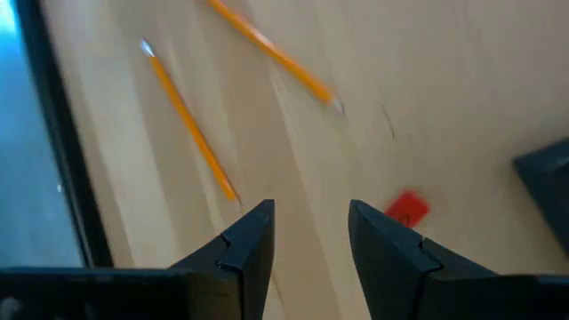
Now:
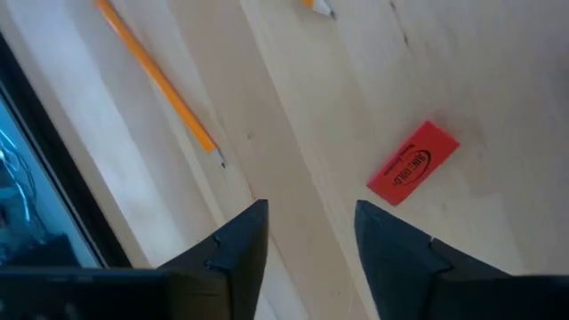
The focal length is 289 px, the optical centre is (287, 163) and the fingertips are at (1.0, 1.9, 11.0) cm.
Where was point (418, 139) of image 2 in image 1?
[400, 202]
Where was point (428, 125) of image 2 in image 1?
[408, 191]
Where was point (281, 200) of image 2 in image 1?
[286, 244]
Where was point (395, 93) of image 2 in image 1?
[384, 167]
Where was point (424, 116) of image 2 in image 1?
[405, 186]
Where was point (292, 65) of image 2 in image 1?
[309, 140]
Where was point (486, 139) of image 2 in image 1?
[449, 207]
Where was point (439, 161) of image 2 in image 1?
[415, 221]
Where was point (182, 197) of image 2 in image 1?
[196, 238]
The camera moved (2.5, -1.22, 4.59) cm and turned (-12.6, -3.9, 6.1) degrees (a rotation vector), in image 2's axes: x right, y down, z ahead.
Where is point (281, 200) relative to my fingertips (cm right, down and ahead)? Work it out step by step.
In image 1: (286, 244)
Lens distortion: small
Corrected for the turn = (286, 244) rotated by (12.6, 3.9, -6.1) degrees = (310, 177)
Shift in x = 310 − 281 = 29 px
Pixels from centre = 310 − 287 = 23 px
Depth = (focal length × move right − pixels from centre × move ahead) / shift = (289 × 2.5 − 23 × 4.59) / 29 = (722.5 − 105.57) / 29 = 616.93 / 29 = 21.3 cm
Right of the camera = (x − centre x) × depth / focal length = (281 − 287) × 21.3 / 289 = -0.4 cm
Down from the camera = (y − centre y) × depth / focal length = (200 − 163) × 21.3 / 289 = 2.7 cm
Offset = (right, down, depth) − fingertips = (-0.4, 2.7, 21.3) − (1.0, 1.9, 11.0) = (-1.4, 0.8, 10.3) cm
Between the fingers? no
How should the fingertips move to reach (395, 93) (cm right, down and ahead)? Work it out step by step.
In image 1: (384, 167)
Lens distortion: small
Corrected for the turn = (384, 167) rotated by (12.6, 3.9, -6.1) degrees = (406, 90)
Shift in x = 406 − 395 = 11 px
Pixels from centre = 406 − 287 = 119 px
Depth = (focal length × move right − pixels from centre × move ahead) / shift = (289 × 2.5 − 119 × 4.59) / 11 = (722.5 − 546.21) / 11 = 176.29 / 11 = 16.0 cm
Right of the camera = (x − centre x) × depth / focal length = (395 − 287) × 16.0 / 289 = 6.0 cm
Down from the camera = (y − centre y) × depth / focal length = (93 − 163) × 16.0 / 289 = -3.9 cm
Offset = (right, down, depth) − fingertips = (6.0, -3.9, 16.0) − (1.0, 1.9, 11.0) = (5.0, -5.8, 5.0) cm
Between the fingers? no
